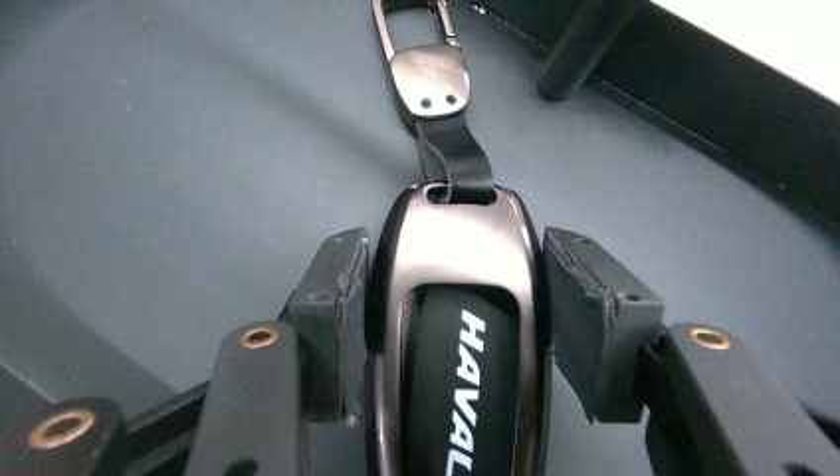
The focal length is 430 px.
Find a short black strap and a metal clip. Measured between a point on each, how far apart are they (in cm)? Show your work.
Short black strap: pixel (452, 159), depth ≈ 9.2 cm
Metal clip: pixel (430, 76), depth ≈ 11.5 cm
Offset across the image ≈ 2.7 cm
Depth offset = 11.5 - 9.2 = 2.3 cm
Total distance = sqrt(offset across the image^2 + depth offset^2) = sqrt(2.7^2 + 2.3^2) = 3.5 cm
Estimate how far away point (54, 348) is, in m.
0.107
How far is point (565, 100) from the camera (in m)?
0.125
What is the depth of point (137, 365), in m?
0.107
